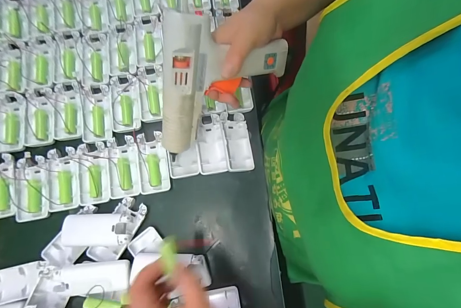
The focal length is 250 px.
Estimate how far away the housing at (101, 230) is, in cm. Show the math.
Edge pixels: (60, 231), (133, 229)
True span: about 10.3 cm
Span in pixels = sqrt((133 - 60)^2 + (231 - 229)^2) = 73 px
Depth = focal length * true span / span in pixels = 250 * 10.3 / 73 = 35.3 cm
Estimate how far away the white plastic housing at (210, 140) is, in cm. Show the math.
Edge pixels: (207, 115), (215, 174)
True span: about 9.3 cm
Span in pixels = sqrt((215 - 207)^2 + (174 - 115)^2) = 60 px
Depth = focal length * true span / span in pixels = 250 * 9.3 / 60 = 38.8 cm
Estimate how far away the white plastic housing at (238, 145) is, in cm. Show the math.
Edge pixels: (234, 113), (242, 171)
True span: about 9.3 cm
Span in pixels = sqrt((242 - 234)^2 + (171 - 113)^2) = 59 px
Depth = focal length * true span / span in pixels = 250 * 9.3 / 59 = 39.4 cm
